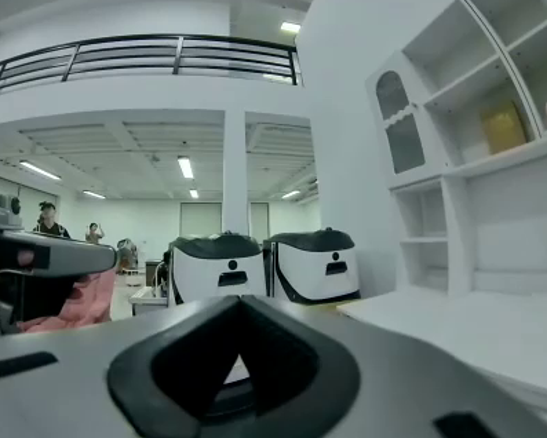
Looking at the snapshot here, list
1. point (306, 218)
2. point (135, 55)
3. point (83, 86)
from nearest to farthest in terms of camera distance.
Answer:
1. point (83, 86)
2. point (135, 55)
3. point (306, 218)

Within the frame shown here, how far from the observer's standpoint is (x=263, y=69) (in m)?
2.343

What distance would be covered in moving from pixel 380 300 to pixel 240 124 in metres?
1.891

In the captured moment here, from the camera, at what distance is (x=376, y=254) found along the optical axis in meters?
1.417

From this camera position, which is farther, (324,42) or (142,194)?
(142,194)

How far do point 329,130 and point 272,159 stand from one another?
7.211 ft

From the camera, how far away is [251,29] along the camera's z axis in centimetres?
295.2

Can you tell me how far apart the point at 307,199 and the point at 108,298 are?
18.137ft

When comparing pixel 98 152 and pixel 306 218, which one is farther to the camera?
pixel 306 218

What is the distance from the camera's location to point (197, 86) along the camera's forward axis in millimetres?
1818

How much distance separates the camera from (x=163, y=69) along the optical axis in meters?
1.878

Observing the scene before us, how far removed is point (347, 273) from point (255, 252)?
613mm

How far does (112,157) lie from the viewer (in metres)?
2.859

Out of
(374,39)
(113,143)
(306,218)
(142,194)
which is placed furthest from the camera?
(306,218)

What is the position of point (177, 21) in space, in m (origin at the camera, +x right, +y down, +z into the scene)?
(-1.337, -2.951, 2.085)

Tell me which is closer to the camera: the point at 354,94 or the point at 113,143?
the point at 354,94

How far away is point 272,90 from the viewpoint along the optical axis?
6.910 ft

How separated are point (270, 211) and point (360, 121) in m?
4.752

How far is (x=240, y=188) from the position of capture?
1925 mm

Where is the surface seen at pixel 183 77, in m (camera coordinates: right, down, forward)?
(-0.912, -1.497, 1.771)

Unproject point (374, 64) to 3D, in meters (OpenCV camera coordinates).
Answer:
(0.767, -1.082, 1.224)

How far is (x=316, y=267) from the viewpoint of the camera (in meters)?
1.250

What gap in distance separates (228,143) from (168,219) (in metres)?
4.567
